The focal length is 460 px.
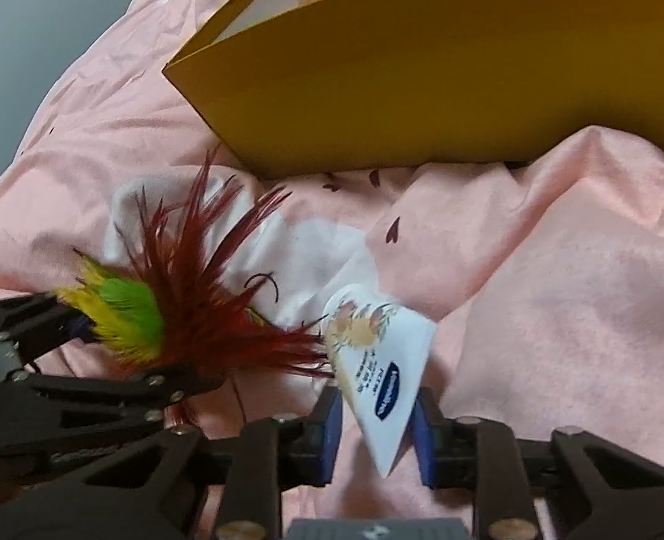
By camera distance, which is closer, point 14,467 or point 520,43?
point 14,467

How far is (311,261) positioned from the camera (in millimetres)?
273

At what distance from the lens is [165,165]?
0.296 meters

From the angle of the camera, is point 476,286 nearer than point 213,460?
No

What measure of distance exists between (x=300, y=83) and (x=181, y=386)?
0.167 metres

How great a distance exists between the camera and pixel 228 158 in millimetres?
329

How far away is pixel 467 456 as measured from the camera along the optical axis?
3.43 inches

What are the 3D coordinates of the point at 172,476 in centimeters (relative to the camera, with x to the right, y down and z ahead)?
(-2.8, 3.4, 7.0)

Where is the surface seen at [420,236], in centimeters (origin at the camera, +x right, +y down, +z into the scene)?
(4.4, -1.7, 22.7)

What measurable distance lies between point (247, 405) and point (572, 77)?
22.3 centimetres

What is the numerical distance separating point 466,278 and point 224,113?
18.9cm

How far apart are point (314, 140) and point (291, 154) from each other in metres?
0.028

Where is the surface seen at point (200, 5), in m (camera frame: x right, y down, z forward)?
(-0.165, -0.317, 0.477)

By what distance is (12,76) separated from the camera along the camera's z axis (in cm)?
111.8

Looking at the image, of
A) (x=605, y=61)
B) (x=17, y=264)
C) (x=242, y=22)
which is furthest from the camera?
(x=242, y=22)

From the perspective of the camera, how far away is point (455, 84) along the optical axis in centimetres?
20.0

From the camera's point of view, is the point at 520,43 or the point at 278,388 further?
the point at 278,388

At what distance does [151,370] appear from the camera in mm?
188

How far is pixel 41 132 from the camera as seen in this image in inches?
22.98

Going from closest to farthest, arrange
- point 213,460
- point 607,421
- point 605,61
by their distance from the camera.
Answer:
point 213,460 < point 607,421 < point 605,61

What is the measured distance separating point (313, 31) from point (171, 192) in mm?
140

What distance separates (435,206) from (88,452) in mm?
195

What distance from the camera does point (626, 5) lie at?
12.6cm
